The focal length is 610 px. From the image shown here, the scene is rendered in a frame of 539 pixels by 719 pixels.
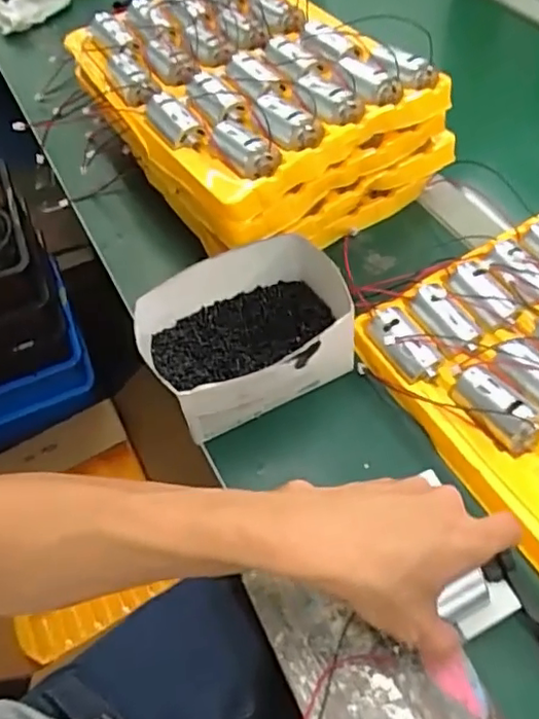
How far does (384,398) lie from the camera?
0.486m

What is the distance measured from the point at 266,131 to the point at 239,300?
140 mm

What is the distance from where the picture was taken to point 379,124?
0.481m

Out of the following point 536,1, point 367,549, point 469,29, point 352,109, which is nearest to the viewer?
point 367,549

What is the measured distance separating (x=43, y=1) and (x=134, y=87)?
0.450m

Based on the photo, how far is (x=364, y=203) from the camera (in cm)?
56.9

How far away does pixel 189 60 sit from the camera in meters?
0.533

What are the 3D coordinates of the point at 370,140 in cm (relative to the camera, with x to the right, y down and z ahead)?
(8.4, -18.2, 48.8)

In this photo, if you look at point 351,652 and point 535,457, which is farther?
point 535,457

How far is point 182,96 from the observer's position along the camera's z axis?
526 millimetres

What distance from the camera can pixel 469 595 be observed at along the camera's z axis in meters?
0.377

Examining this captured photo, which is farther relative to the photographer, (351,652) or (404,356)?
(404,356)

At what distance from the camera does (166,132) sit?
493 mm

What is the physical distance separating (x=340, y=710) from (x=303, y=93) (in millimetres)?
426

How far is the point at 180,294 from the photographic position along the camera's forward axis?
484mm

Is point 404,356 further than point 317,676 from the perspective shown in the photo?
Yes

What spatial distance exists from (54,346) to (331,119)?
680 millimetres

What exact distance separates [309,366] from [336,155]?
0.169 metres

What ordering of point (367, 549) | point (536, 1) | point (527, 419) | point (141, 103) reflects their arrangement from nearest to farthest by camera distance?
point (367, 549), point (527, 419), point (141, 103), point (536, 1)

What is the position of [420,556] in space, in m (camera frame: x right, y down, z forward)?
(0.075, 0.095, 0.316)

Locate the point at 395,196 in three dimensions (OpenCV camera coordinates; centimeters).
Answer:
(12.3, -16.0, 58.3)

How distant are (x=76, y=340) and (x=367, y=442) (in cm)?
71.0

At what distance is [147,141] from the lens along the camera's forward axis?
1.662ft
